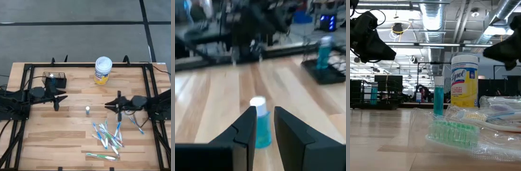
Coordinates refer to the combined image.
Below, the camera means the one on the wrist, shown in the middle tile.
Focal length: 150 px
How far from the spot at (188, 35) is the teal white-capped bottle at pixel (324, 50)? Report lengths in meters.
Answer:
0.832 m.
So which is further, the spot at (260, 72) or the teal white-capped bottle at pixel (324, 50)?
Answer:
The spot at (260, 72).
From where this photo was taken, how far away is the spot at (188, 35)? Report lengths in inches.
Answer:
37.0 in.
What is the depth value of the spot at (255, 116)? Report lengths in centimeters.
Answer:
8.7 cm.
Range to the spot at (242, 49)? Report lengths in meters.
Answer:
0.610 m.
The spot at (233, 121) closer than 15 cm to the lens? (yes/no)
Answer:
No.
